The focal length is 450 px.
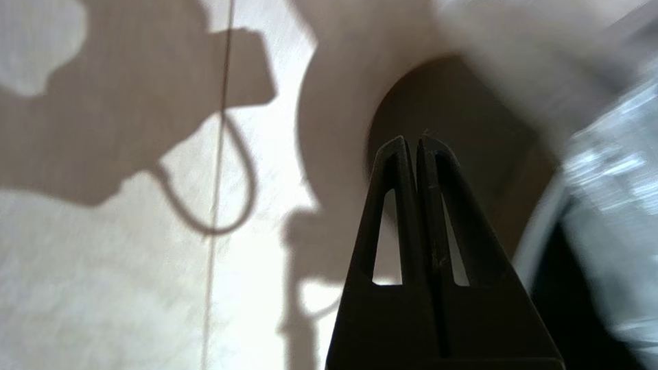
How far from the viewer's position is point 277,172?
421 millimetres

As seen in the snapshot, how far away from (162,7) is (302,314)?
31.2 cm

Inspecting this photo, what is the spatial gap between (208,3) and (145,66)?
0.07m

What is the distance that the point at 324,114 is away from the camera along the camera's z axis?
1.358 feet

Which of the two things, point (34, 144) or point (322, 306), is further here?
point (322, 306)

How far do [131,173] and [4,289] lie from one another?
142mm

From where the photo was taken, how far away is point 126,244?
411mm

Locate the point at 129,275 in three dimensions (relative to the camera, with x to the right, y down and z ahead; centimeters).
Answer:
(-17.8, 8.1, 41.9)

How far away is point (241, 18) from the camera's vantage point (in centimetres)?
37.8

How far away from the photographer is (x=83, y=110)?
0.38m

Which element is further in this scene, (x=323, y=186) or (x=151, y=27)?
(x=323, y=186)

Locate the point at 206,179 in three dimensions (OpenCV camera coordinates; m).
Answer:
(-0.109, -0.006, 0.410)

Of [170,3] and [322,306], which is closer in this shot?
[170,3]

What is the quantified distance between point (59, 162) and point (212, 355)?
0.23 meters

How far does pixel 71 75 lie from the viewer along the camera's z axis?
366 millimetres

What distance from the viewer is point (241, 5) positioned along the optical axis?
37.5cm

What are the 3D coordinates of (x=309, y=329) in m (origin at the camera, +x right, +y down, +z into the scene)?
(-0.020, 0.150, 0.472)

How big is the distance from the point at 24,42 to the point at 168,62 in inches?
3.93

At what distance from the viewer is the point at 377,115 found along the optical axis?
0.42m

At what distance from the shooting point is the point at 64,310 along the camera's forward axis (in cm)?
41.7

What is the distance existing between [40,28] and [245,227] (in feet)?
0.74
